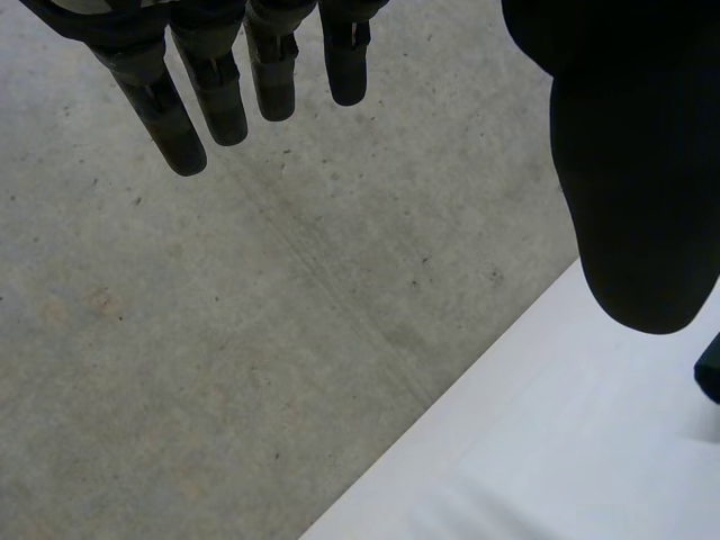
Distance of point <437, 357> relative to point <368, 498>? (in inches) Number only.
8.8
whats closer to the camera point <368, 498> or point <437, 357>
point <368, 498>
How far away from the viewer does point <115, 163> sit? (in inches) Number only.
23.7
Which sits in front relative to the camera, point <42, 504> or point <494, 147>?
point <42, 504>
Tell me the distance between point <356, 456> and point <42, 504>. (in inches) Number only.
15.3
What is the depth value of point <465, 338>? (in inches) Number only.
26.7
